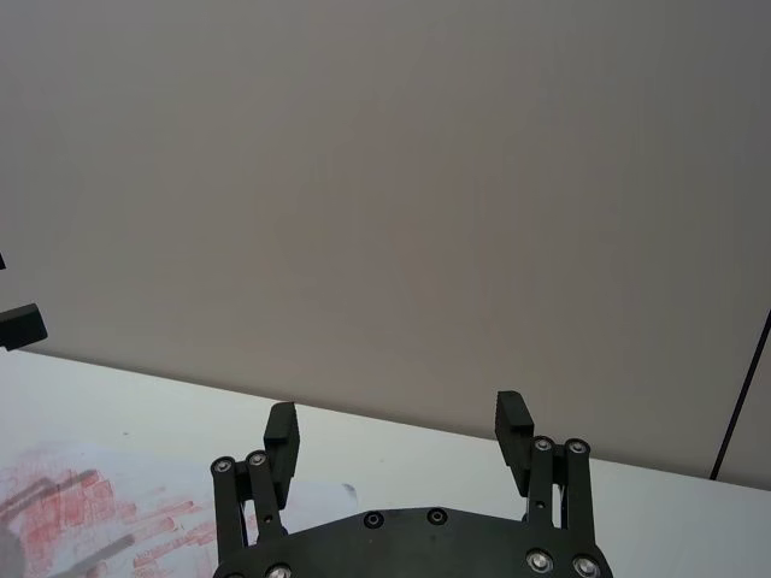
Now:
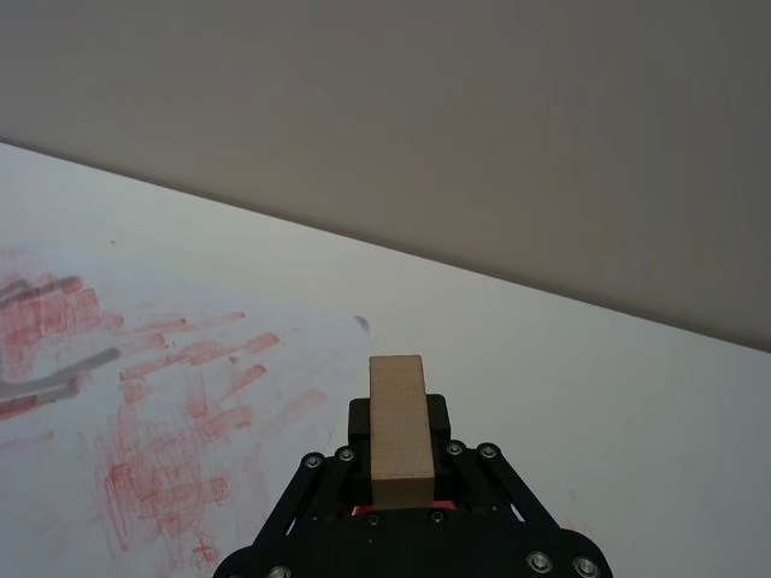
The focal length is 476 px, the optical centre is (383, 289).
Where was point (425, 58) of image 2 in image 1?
[383, 270]
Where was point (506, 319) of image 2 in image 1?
[477, 474]
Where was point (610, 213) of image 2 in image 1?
[546, 374]
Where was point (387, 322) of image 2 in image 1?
[372, 487]
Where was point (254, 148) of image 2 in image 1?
[251, 343]
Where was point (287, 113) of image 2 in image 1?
[278, 315]
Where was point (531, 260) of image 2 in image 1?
[492, 418]
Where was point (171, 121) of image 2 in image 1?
[181, 325]
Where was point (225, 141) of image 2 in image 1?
[226, 338]
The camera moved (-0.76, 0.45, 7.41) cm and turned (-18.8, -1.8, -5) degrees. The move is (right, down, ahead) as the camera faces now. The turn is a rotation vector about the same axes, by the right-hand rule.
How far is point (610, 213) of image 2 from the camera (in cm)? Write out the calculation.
Same point in image 1: (546, 374)
Lens distortion: small
Corrected for the turn = (546, 374) rotated by (18.8, 1.8, 5) degrees = (560, 231)
Shift in x = 560 - 610 = -50 px
Pixels from centre = 560 - 383 = 177 px
Depth = (focal length * move right - pixels from centre * move ahead) / shift = (476 * (-0.76) - 177 * 7.41) / (-50) = (-361.76 - 1311.57) / (-50) = -1673.33 / (-50) = 33.5 cm
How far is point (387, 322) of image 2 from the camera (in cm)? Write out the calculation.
Same point in image 1: (372, 487)
Lens distortion: small
Corrected for the turn = (372, 487) rotated by (18.8, 1.8, 5) degrees = (378, 320)
Shift in x = 378 - 387 = -9 px, too small to triangulate
Depth by eye ≈ 34.5 cm
